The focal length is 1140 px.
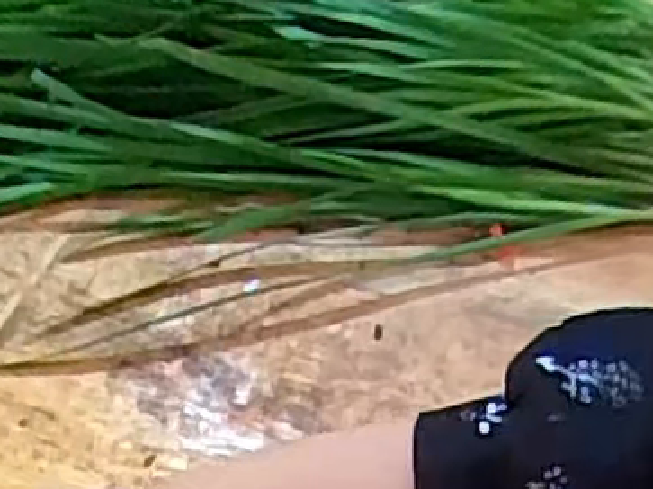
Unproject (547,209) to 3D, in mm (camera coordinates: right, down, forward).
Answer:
(114, -18, 604)

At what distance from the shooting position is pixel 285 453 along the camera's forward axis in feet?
1.06

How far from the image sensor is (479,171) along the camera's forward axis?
1.998 ft

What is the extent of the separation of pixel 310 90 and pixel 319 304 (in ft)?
0.43

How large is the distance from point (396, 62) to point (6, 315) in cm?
25.2

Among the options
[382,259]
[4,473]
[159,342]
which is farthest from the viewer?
[382,259]

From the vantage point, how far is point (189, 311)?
544mm

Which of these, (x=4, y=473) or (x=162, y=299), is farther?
(x=162, y=299)

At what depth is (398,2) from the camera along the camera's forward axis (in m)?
0.67

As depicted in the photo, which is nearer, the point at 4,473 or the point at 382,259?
the point at 4,473

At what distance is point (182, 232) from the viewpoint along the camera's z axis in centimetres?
60.1

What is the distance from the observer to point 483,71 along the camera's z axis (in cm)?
62.5

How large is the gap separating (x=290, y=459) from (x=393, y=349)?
219 mm

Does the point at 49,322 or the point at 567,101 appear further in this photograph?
the point at 567,101

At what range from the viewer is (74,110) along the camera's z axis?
628 mm

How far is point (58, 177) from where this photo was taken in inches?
24.16

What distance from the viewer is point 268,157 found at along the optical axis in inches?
24.37

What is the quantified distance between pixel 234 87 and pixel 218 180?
2.04 inches

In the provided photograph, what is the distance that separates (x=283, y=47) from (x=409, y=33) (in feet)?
0.23

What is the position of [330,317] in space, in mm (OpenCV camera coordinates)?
(2, 35, 554)

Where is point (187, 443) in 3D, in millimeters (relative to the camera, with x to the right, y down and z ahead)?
(-59, 85, 488)

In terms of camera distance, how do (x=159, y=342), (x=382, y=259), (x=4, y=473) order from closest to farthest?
1. (x=4, y=473)
2. (x=159, y=342)
3. (x=382, y=259)

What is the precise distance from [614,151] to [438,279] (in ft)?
0.43
